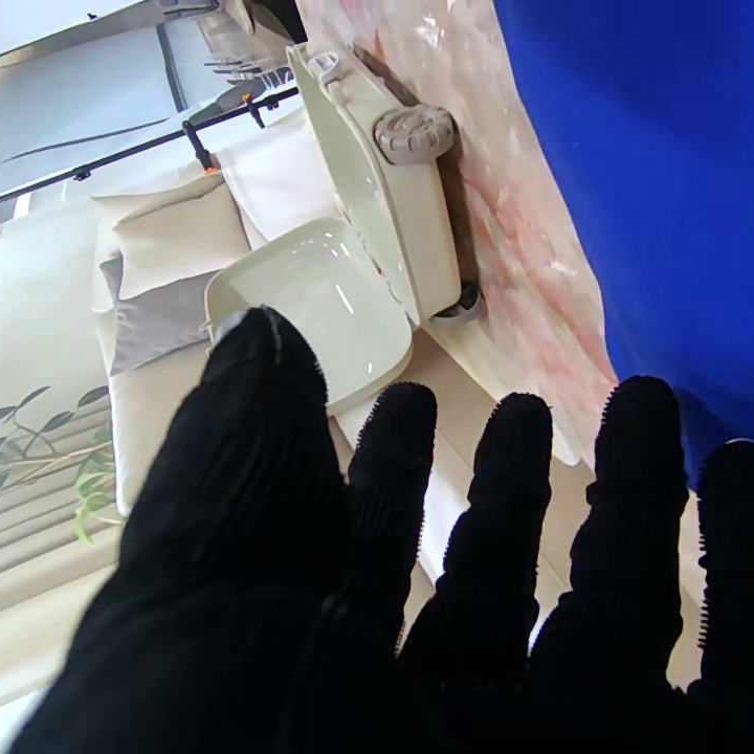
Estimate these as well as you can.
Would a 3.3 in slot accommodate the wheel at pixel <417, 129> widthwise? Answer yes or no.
Yes
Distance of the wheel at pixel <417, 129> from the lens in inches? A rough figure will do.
16 in
